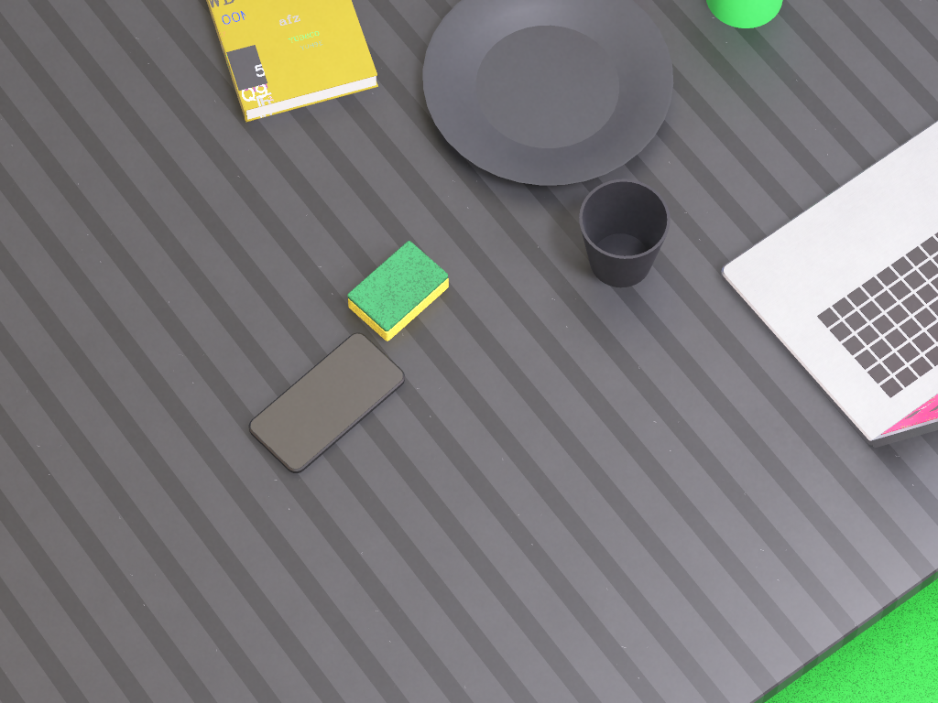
### What's the z-distance of the phone located at x=326, y=403 from the camera?
~2.79 m

### Compute the depth of the spot at x=613, y=55 in camera coordinates.
~2.96 m

### Give me the range from the camera to the cup located at x=623, y=230.
~2.87 m

### what is distance between the spot at x=613, y=55 and the phone located at x=326, y=403
~0.49 m

### What's the range from the camera to the sponge located at x=398, y=290?
~2.82 m

### Estimate the distance from the camera to the spot at x=600, y=452.
~2.77 m

### From where this photo was taken, how far away is the plate located at x=548, y=86?
~2.95 m

